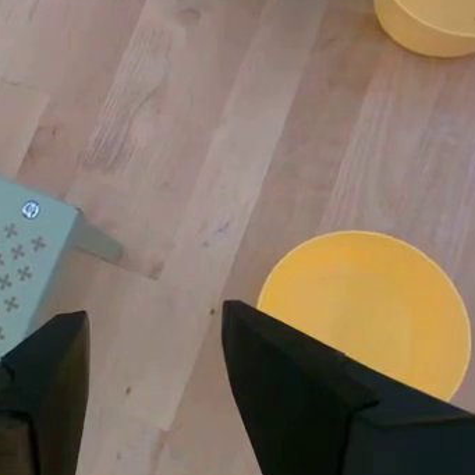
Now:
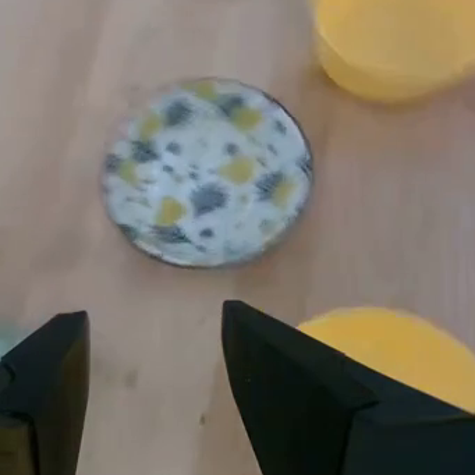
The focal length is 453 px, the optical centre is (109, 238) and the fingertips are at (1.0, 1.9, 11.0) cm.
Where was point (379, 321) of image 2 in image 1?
[372, 245]
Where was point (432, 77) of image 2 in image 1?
out of view
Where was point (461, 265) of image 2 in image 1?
[460, 208]
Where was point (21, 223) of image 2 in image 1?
[72, 126]
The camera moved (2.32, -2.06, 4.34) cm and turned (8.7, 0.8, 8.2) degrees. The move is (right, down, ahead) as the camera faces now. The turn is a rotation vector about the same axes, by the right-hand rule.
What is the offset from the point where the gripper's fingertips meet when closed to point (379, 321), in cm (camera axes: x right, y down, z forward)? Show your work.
Same point in image 1: (372, 245)
Lens distortion: small
Corrected for the turn = (372, 245) rotated by (-8.7, -0.8, -8.2) degrees = (369, 276)
Shift in y = 276 - 321 = -45 px
Pixels from centre = 276 - 238 = 38 px
Depth = (focal length × move down - pixels from centre × move ahead) / shift = (453 × (-2.06) - 38 × 4.34) / (-45) = (-933.18 - 164.92) / (-45) = -1098.1 / (-45) = 24.4 cm
Right of the camera ≈ 14.7 cm
Down from the camera ≈ 4.5 cm
Offset = (right, down, depth) - fingertips = (14.7, 4.5, 24.4) - (1.0, 1.9, 11.0) = (13.7, 2.6, 13.4) cm
Between the fingers? no
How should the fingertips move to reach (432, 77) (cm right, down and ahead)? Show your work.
Same point in image 1: out of view, so can't triangulate
Depth ≈ 26.6 cm
Right of the camera ≈ 19.2 cm
Down from the camera ≈ -9.6 cm
Offset = (right, down, depth) - fingertips = (19.2, -9.6, 26.6) - (1.0, 1.9, 11.0) = (18.2, -11.5, 15.6) cm
Between the fingers? no
